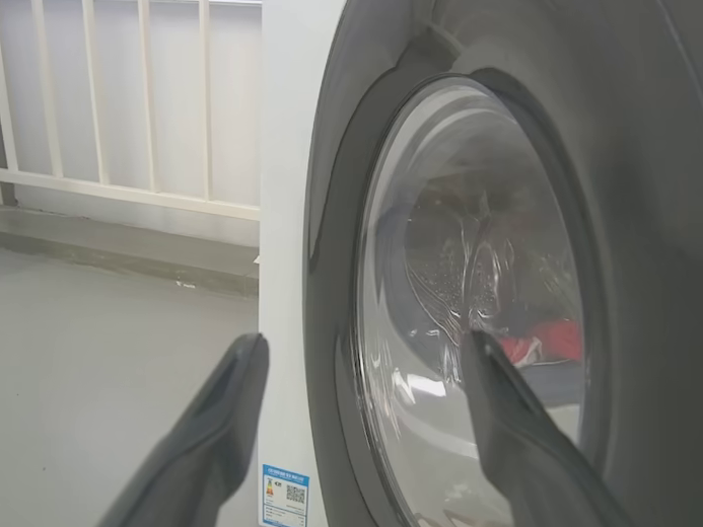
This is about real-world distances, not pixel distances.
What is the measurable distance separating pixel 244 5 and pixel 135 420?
86.8 centimetres

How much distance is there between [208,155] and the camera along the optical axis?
3.950ft

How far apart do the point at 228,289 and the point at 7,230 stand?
0.675 metres

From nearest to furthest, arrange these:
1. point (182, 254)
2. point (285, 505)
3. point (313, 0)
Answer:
point (313, 0), point (285, 505), point (182, 254)

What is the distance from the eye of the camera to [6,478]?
2.548 feet

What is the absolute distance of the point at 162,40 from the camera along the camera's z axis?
3.673 feet

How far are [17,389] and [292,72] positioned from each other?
922mm

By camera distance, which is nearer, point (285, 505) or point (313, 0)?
point (313, 0)

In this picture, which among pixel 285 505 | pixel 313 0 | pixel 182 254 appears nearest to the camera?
pixel 313 0

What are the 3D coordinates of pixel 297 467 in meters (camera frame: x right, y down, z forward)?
(-0.068, 0.259, 0.627)

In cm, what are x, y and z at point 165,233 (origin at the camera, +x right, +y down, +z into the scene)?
(-52.5, -8.4, 140.9)

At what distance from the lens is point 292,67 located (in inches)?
18.43

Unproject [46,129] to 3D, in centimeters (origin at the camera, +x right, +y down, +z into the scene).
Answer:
(-80.2, -35.3, 129.8)

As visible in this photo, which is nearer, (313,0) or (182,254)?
(313,0)

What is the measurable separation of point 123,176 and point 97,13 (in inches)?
15.26

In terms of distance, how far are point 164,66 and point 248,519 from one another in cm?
97.5

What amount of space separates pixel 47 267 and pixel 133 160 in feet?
1.708

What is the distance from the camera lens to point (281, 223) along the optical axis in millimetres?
526

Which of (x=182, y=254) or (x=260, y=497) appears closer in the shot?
(x=260, y=497)

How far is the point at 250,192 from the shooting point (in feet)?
4.020

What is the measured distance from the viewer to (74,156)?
4.312 feet

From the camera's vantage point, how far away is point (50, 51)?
120.4 cm

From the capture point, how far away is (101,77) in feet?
3.933
